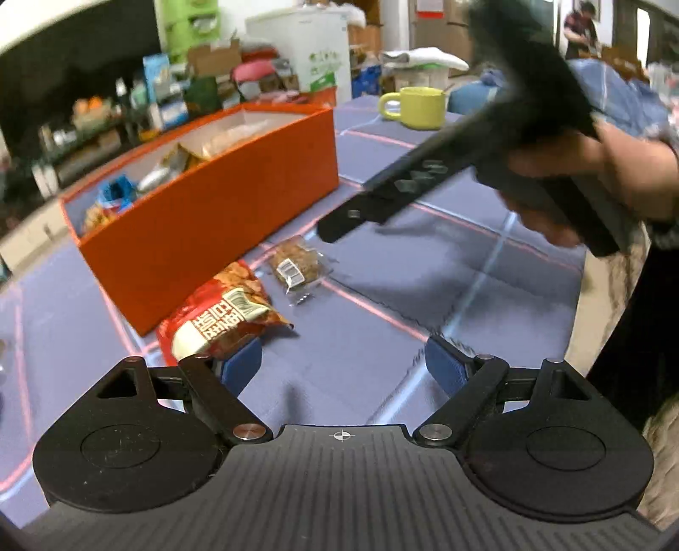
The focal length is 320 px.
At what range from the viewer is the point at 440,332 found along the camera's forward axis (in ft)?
0.71

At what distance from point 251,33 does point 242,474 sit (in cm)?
243.0

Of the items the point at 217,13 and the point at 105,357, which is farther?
the point at 217,13

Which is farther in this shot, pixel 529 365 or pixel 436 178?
pixel 529 365

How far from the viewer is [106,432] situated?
0.161ft

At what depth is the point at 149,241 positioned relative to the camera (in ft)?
0.67

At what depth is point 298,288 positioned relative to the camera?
9.38 inches

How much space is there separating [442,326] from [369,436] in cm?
17.3

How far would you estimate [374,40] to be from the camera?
8.385ft

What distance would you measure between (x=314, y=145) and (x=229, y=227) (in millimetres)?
128

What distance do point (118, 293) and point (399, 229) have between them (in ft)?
0.86

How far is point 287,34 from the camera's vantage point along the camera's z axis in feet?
5.18

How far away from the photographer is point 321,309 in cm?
24.2

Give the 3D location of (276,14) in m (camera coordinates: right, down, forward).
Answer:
(-0.447, -1.607, 1.515)

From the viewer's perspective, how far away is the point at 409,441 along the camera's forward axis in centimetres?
6.0

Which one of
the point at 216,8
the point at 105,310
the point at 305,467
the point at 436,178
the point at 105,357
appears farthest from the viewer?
the point at 216,8

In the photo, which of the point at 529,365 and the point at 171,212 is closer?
the point at 529,365

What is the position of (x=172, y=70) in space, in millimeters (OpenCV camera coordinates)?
(-1036, -1166, 1411)

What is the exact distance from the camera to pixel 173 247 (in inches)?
8.88

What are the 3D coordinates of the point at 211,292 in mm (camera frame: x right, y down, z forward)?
(-98, 19, 214)

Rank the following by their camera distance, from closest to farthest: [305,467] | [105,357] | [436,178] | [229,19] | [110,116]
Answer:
[305,467], [436,178], [105,357], [110,116], [229,19]

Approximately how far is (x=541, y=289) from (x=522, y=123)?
6.87 inches

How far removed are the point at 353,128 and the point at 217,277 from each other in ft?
1.48
